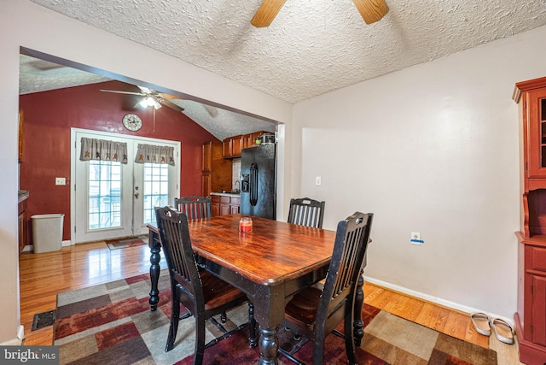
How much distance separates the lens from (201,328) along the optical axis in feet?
4.26

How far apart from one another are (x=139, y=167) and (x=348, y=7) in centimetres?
473

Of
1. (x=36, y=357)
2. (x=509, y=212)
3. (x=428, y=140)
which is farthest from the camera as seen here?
(x=428, y=140)

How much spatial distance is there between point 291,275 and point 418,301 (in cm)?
197

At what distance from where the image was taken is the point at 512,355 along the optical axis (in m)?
1.53

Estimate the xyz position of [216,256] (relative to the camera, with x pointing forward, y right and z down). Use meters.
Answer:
(1.22, -0.31, 0.40)

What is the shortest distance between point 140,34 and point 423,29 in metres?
2.30

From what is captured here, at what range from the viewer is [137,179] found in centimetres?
477

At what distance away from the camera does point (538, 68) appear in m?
1.76

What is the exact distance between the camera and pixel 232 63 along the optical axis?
7.73ft

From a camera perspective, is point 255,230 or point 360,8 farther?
point 255,230

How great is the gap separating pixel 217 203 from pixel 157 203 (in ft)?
4.33

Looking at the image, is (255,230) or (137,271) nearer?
(255,230)

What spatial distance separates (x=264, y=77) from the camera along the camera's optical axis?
2.65 m

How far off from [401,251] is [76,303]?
324 centimetres

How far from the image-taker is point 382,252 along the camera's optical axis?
2553mm

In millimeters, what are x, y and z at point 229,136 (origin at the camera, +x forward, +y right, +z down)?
(5402, -1028, -1099)

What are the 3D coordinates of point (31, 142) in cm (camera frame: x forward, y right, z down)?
(361, -386, -64)

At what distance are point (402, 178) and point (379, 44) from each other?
1.32 meters

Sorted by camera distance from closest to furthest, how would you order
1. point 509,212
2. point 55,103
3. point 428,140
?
point 509,212 → point 428,140 → point 55,103

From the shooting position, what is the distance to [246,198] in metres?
4.14

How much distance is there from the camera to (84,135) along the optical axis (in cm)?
412

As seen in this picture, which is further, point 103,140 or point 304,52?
point 103,140
